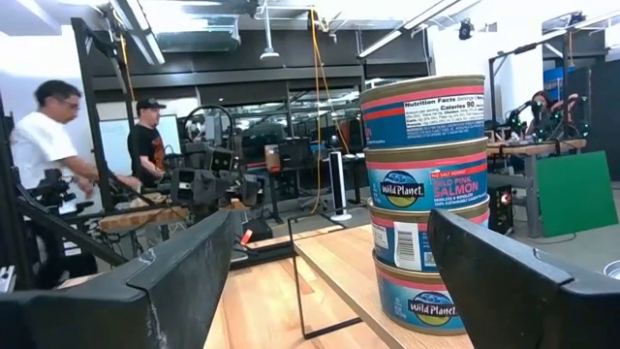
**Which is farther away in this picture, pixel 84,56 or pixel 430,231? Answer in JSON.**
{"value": "pixel 84,56"}

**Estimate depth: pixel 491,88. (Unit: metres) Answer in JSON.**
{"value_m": 4.16}

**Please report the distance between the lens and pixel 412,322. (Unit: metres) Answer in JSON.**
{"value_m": 0.21}

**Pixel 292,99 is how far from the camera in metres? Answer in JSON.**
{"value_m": 5.07}

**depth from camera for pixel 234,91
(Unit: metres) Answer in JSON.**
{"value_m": 4.89}

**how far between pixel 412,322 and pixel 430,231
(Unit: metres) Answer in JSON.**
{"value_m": 0.14}

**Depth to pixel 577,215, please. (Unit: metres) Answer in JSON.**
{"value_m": 2.98}

